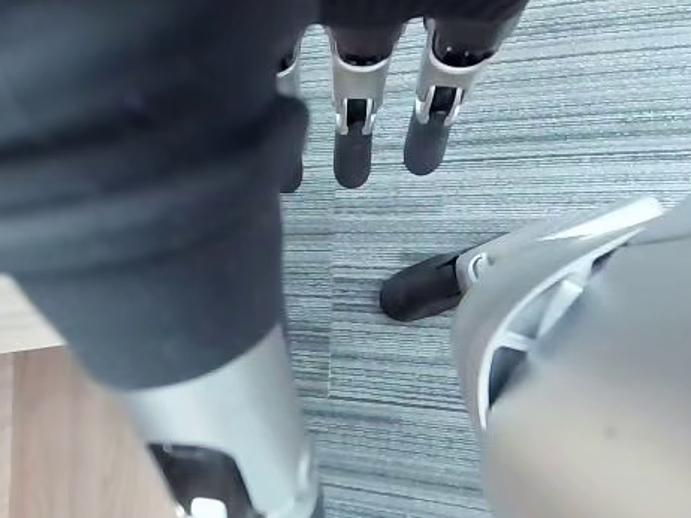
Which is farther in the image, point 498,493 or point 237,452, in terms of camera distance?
point 498,493

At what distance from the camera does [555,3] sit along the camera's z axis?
0.60m

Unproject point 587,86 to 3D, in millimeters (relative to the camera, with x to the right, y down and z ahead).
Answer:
(287, -206, 588)

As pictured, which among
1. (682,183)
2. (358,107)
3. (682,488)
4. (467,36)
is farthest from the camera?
(682,183)

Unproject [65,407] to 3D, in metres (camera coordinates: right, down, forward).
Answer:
(-0.413, 0.219, 0.619)

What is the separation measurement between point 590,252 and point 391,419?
0.48 meters

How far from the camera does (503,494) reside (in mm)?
148

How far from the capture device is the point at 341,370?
2.051 ft

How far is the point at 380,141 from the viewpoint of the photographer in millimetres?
634

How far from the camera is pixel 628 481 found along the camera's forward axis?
0.359ft

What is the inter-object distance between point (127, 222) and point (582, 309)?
0.513 ft

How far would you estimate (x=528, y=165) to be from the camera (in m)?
0.60

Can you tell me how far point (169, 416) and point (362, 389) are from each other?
0.59 m

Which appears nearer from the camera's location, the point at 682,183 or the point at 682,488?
the point at 682,488

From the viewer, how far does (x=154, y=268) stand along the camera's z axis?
0.146 ft

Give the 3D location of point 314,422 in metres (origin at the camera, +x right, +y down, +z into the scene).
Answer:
(-0.045, 0.232, 0.626)

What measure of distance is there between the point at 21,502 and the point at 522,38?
3.143 ft

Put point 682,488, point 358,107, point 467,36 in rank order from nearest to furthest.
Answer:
point 682,488
point 467,36
point 358,107

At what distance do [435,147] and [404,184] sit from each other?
1.359 ft

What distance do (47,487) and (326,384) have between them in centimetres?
44.8

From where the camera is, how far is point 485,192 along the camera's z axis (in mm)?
604

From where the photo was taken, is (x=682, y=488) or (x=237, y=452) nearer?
(x=237, y=452)

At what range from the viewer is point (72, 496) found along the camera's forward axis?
23.90 inches
